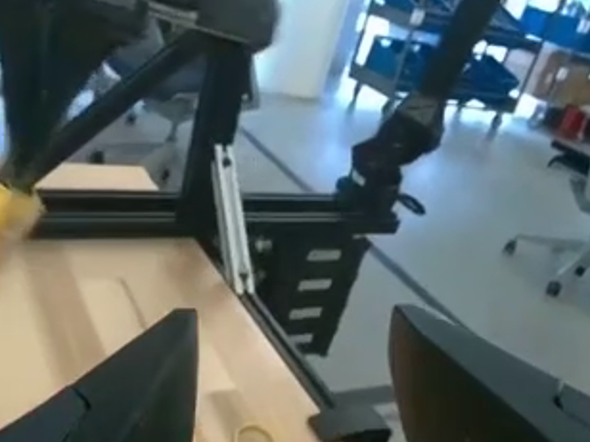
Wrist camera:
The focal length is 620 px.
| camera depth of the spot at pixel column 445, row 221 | 329 cm |
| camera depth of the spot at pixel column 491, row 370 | 8 cm |
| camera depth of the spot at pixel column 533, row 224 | 356 cm |
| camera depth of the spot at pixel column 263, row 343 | 53 cm |
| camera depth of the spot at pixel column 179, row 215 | 65 cm |
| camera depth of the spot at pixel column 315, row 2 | 415 cm |
